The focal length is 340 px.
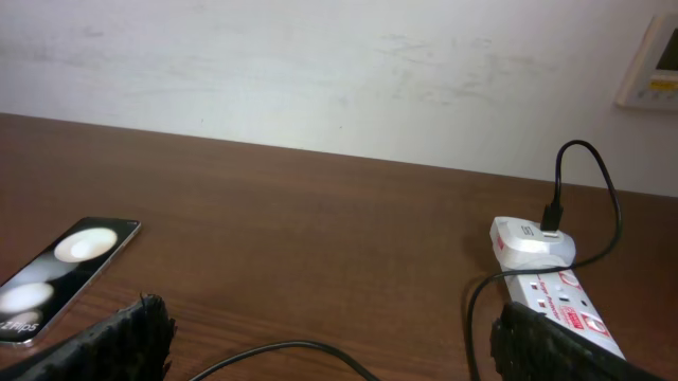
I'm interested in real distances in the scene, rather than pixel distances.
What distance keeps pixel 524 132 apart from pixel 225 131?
533mm

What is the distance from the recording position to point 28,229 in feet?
1.290

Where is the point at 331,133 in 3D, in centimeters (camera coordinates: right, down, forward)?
(-0.9, -10.0, 62.5)

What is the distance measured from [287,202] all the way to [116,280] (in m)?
0.222

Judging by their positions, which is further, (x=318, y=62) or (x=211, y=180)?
(x=318, y=62)

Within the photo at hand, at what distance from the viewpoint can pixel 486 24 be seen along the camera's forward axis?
1.641 feet

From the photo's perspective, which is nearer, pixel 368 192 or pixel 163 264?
pixel 163 264

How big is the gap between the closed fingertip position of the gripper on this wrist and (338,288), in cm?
25.7

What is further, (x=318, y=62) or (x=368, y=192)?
(x=318, y=62)

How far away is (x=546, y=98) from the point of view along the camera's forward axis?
534mm

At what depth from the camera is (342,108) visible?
0.599m

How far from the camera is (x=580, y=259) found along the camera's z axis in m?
0.408

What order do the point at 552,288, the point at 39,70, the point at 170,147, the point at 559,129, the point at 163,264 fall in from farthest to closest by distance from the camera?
the point at 39,70, the point at 170,147, the point at 559,129, the point at 163,264, the point at 552,288

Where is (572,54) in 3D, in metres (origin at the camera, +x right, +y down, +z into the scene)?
(0.347, -0.198, 0.499)

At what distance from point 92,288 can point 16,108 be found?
2.108 ft

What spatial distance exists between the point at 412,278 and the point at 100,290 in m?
0.305

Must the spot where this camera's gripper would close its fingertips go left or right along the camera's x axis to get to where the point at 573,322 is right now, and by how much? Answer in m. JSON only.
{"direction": "right", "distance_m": 0.200}

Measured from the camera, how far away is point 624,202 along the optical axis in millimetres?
547

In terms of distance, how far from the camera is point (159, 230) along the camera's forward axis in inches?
16.04

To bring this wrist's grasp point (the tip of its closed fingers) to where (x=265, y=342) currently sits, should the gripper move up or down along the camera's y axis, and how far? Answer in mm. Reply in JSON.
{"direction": "down", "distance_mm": 92}

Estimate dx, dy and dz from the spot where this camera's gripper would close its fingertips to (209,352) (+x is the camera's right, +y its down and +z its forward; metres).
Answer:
(-0.100, 0.095, 0.177)

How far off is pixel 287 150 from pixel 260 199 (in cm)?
18.4

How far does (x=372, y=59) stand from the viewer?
0.552 meters

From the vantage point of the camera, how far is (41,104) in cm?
69.8

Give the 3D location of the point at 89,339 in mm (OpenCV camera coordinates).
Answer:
(-48, 29, 67)

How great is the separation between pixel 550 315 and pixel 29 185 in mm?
649

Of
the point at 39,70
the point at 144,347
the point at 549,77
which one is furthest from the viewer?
the point at 39,70
